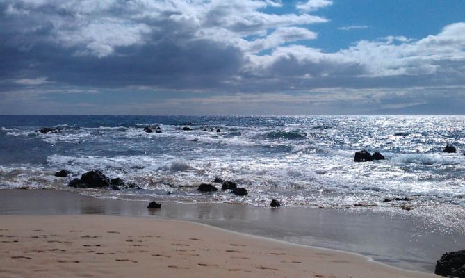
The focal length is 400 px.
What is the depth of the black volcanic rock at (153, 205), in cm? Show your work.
Endpoints: (147, 205), (161, 205)
Actual span ≈ 36.3 cm
Span in the image = 161 - 147 = 14 px
Depth = focal length · actual span / span in the image = 400 · 36.3 / 14 = 1037.1 cm
